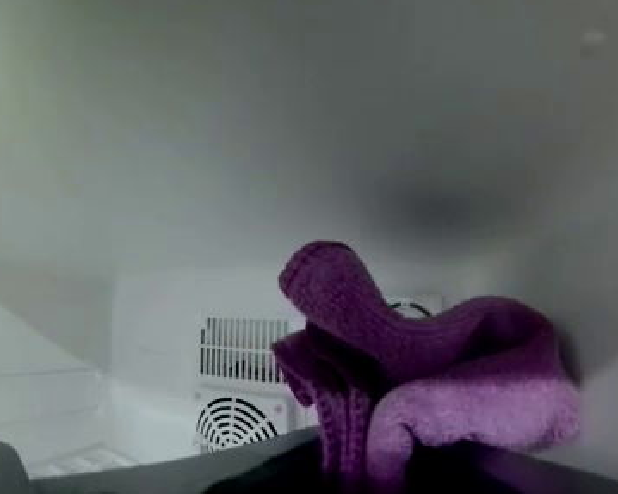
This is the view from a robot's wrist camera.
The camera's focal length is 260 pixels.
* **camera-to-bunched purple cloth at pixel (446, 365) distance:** 3.1 inches.
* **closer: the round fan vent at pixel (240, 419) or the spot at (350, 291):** The spot at (350, 291).
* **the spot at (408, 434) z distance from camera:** 2.6 inches.
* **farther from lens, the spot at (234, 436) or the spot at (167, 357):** The spot at (167, 357).
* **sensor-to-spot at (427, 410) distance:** 2.6 inches.
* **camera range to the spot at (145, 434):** 7.5 inches.
